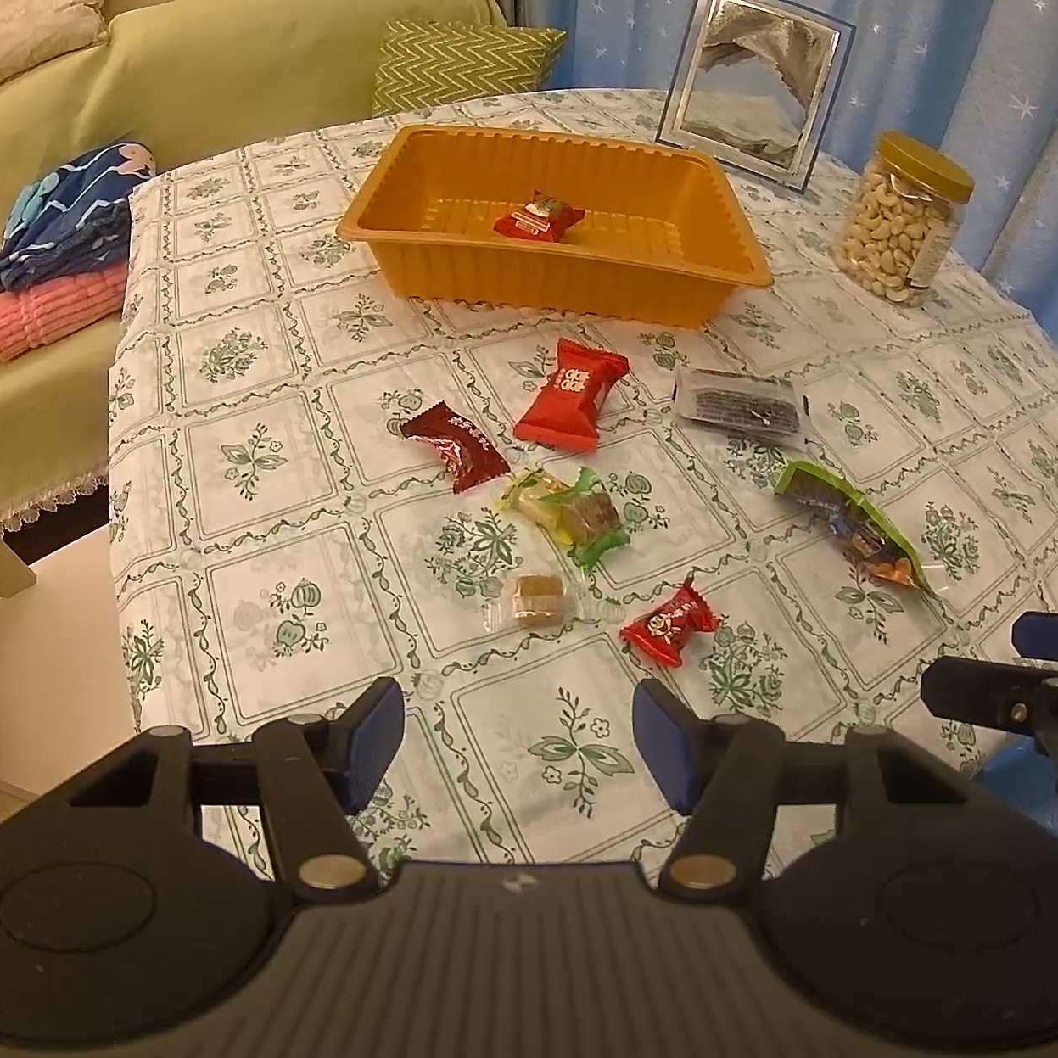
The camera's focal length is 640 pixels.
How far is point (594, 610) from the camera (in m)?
0.282
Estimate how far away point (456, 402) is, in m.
0.351
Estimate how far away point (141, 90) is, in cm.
90.9
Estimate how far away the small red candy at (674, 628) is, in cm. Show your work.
Real size ≈ 3.5 cm
Edge pixels: (644, 653), (707, 603)
Size in the image = √((707 − 644)² + (653 − 603)²) = 80 px
Depth = focal length × real size / size in the image = 640 × 3.5 / 80 = 28.0 cm
